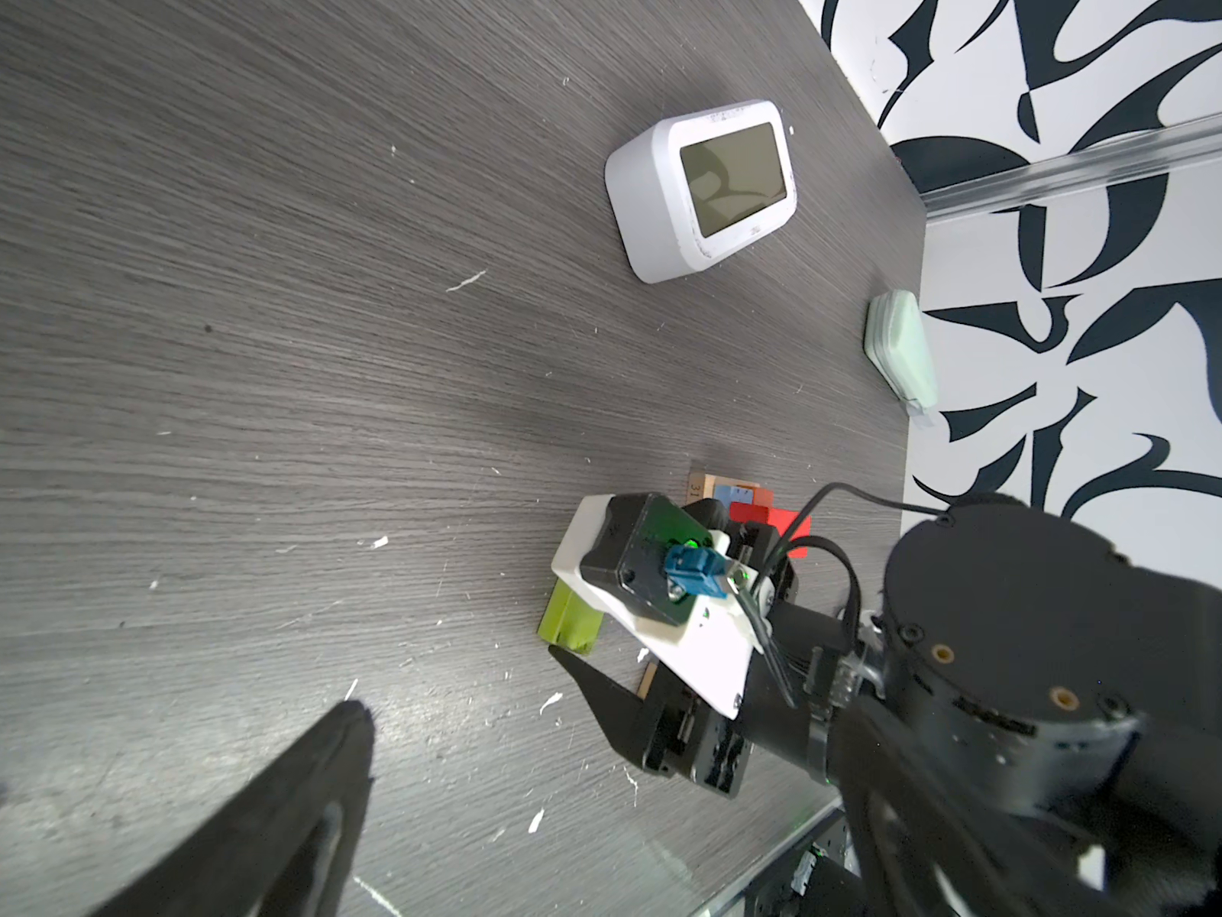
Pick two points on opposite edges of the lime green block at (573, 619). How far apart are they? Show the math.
Actual size ~ 3.3 cm
Edge pixels: (546, 608), (599, 629)
Size in the image = sqrt((599 - 546)**2 + (629 - 608)**2) = 57 px
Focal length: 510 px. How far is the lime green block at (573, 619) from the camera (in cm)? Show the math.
Depth = focal length * actual size / size in the image = 510 * 3.3 / 57 = 29.5 cm
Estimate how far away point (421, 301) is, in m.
0.227
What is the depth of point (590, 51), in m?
0.290
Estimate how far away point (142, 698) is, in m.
0.166
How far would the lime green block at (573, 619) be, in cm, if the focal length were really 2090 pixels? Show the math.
Depth = focal length * actual size / size in the image = 2090 * 3.3 / 57 = 121.0 cm
